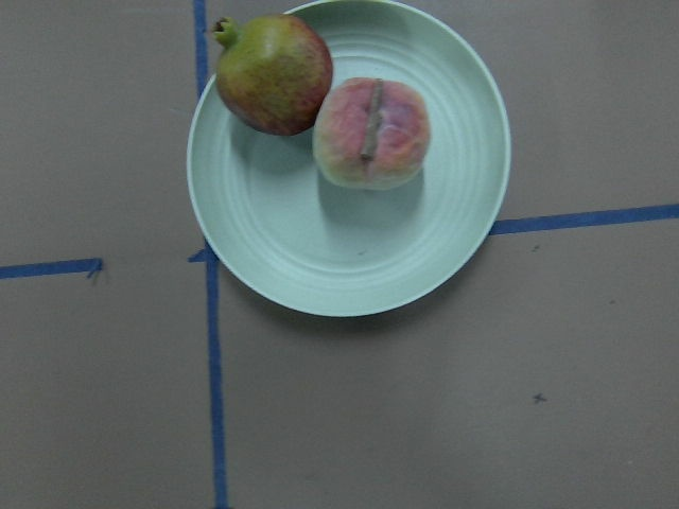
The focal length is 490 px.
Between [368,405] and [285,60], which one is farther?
[368,405]

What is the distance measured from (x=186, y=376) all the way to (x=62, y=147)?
213 millimetres

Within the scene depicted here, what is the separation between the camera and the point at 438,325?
0.361 m

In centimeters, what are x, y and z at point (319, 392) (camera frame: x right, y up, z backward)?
(-1.6, -10.5, -36.8)

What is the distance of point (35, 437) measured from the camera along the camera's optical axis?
15.40 inches

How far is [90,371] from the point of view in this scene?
389 millimetres

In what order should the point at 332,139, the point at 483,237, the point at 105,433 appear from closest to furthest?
the point at 332,139 → the point at 483,237 → the point at 105,433

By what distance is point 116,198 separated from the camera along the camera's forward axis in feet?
1.292

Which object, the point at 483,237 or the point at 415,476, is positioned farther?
the point at 415,476

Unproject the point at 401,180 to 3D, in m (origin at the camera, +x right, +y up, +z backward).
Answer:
(0.039, 0.046, -0.314)

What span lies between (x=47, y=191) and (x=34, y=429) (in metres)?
0.193

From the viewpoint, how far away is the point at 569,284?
1.158ft

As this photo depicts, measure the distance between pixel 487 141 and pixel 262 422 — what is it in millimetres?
263

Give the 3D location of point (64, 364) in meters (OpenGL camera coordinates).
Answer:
(-0.221, -0.089, -0.391)

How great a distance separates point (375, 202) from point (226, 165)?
0.115 m

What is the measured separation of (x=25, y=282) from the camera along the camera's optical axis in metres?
0.398

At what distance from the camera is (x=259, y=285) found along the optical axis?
0.347 m

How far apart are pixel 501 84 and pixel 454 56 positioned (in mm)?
46

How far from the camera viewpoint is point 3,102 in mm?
409

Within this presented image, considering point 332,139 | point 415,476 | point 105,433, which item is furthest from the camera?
point 105,433

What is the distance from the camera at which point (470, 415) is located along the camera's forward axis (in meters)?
0.355

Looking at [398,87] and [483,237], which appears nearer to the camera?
[398,87]

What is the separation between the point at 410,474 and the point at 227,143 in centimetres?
27.9
